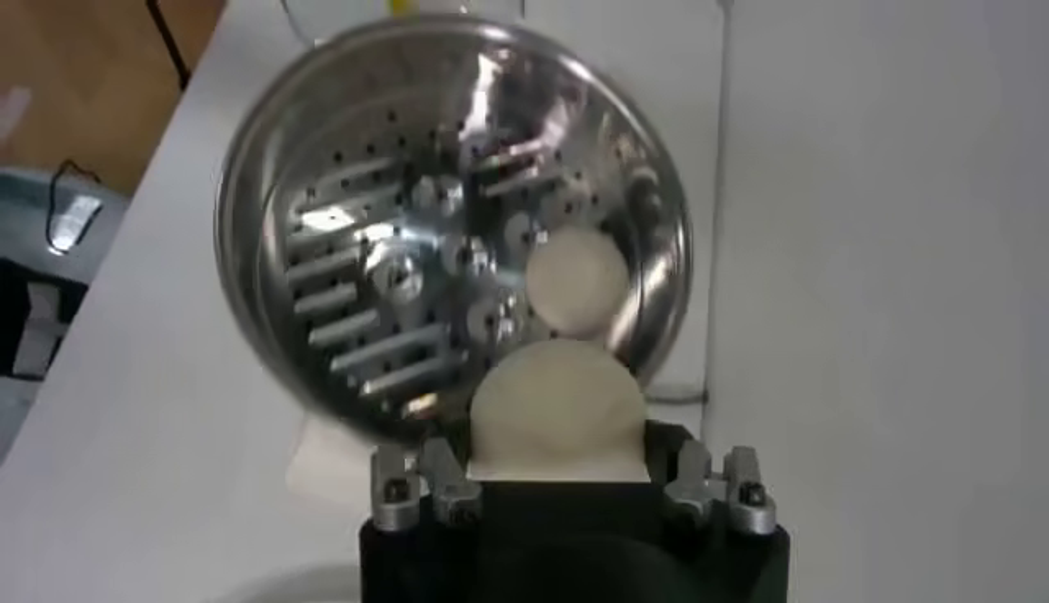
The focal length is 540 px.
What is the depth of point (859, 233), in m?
0.401
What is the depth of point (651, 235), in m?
0.376
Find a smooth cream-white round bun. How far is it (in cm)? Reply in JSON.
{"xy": [559, 400], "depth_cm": 22.1}
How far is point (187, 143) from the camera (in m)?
0.527
